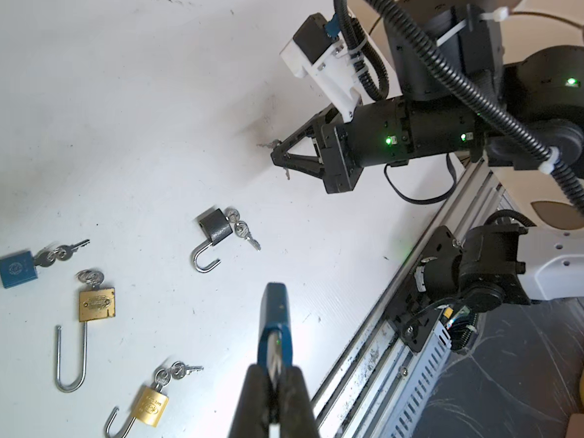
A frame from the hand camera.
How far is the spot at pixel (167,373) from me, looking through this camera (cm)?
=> 32.4 cm
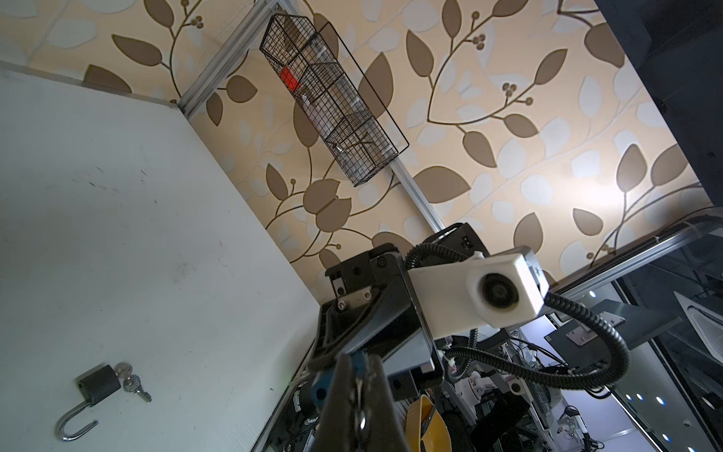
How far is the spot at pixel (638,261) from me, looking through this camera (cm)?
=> 60.6 cm
